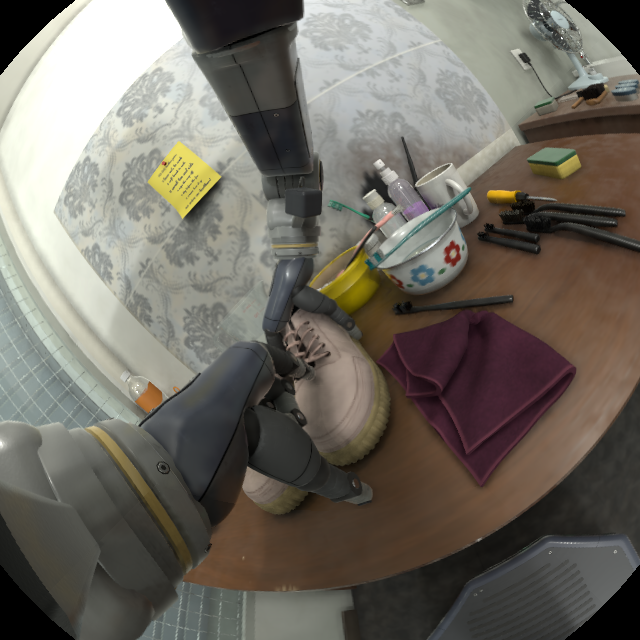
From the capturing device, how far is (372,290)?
404mm

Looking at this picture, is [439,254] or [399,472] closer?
[399,472]

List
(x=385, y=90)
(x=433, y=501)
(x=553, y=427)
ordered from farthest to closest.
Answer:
(x=385, y=90), (x=433, y=501), (x=553, y=427)

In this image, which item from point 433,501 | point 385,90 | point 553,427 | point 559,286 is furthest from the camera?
point 385,90

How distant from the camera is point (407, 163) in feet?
1.425

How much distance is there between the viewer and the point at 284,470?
89 mm

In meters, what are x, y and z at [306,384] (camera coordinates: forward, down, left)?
(0.228, 0.062, 0.013)

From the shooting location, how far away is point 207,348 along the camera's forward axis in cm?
57.0

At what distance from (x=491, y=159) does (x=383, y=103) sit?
318 millimetres

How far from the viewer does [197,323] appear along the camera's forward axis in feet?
1.779

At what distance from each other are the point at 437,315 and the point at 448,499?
19.5 cm

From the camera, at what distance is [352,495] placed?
0.116m

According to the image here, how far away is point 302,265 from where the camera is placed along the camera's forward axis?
273 millimetres

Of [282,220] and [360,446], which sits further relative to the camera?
[282,220]

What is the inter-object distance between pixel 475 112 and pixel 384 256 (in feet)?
1.852

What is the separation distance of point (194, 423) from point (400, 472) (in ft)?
0.516

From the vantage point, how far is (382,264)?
0.339 meters

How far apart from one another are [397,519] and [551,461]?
10.9 cm

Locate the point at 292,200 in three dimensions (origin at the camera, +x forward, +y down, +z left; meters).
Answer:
(0.179, -0.096, 0.022)

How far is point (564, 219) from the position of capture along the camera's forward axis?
0.158 m

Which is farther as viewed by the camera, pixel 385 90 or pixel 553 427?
pixel 385 90

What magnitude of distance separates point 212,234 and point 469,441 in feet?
1.787

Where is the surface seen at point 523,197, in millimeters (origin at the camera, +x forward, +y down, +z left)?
(235, -180, -299)
